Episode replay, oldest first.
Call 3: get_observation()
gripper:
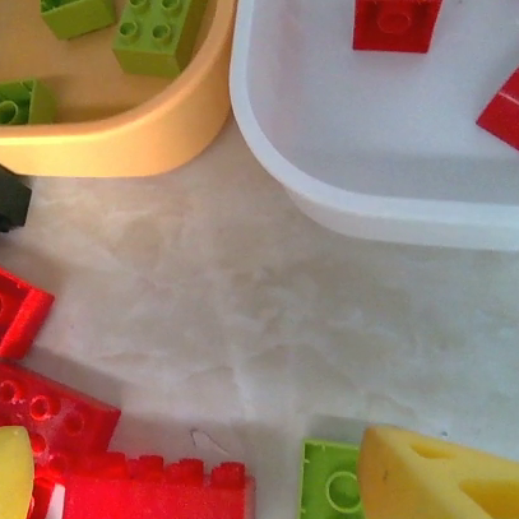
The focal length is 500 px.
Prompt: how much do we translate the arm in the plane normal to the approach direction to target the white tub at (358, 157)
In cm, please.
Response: 7.0 cm to the right and 2.1 cm up in the gripper frame.

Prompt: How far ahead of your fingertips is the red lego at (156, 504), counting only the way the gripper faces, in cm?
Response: Looks like 4.6 cm.

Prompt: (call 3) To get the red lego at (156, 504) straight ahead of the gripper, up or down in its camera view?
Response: Down, toward the red lego at (156, 504).

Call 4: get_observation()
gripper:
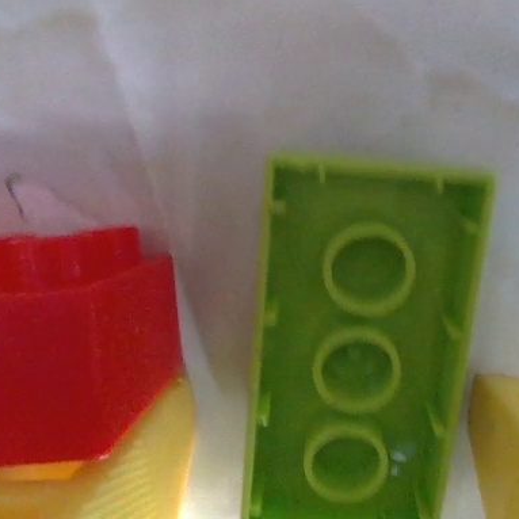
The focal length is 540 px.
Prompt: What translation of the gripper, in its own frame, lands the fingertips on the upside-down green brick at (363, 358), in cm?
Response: Shift 0.5 cm to the right, 1.0 cm up and 0.1 cm back.

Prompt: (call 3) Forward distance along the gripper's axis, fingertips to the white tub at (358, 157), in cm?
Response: 13.9 cm in the pointing direction.

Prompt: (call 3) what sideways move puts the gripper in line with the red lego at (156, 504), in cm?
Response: 1.3 cm to the left.

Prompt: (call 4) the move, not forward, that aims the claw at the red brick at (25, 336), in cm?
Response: Roughly 3.3 cm to the left and 3.4 cm up.

